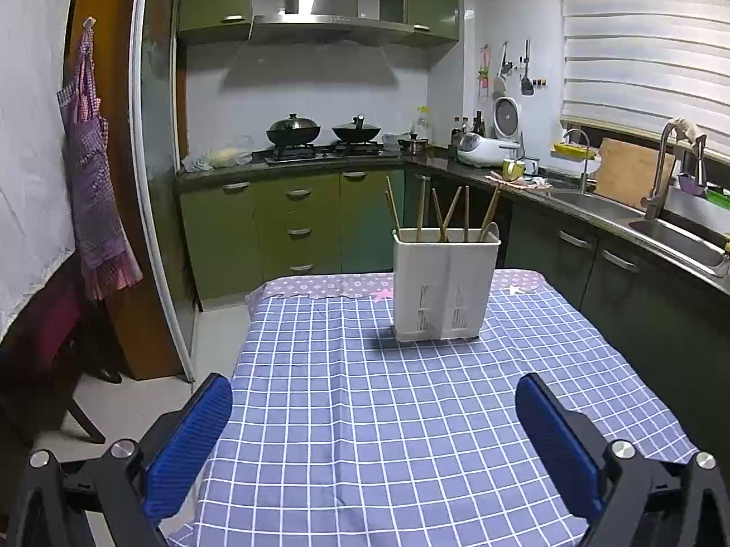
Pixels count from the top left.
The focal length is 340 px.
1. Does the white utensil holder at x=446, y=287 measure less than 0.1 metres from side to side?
No.
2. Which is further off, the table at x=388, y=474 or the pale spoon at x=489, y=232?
The pale spoon.
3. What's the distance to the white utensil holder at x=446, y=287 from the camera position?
46.9 centimetres.
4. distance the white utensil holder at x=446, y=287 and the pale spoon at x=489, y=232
10.7 centimetres.
